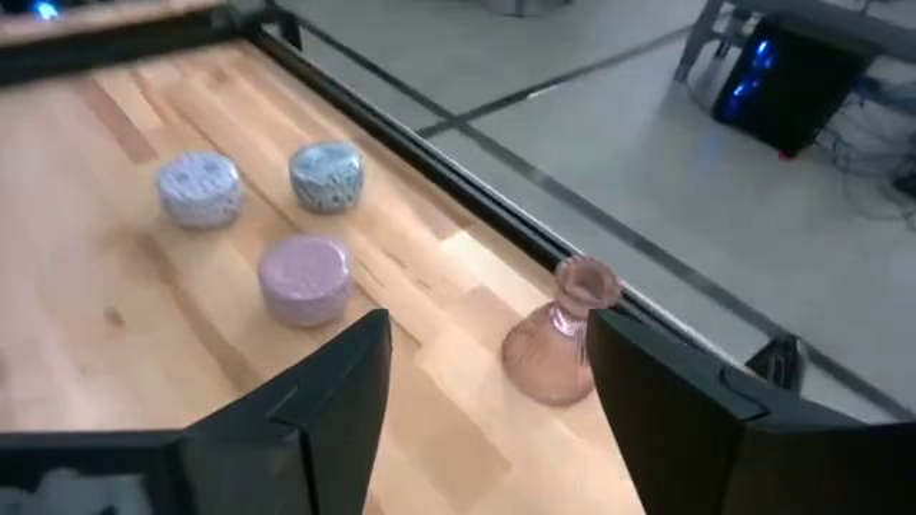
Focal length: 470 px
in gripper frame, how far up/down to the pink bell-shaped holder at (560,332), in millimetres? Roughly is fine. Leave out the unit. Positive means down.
91
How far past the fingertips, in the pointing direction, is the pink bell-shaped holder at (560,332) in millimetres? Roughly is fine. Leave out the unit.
157
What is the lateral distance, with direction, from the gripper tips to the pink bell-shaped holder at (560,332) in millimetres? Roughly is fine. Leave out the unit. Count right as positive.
54
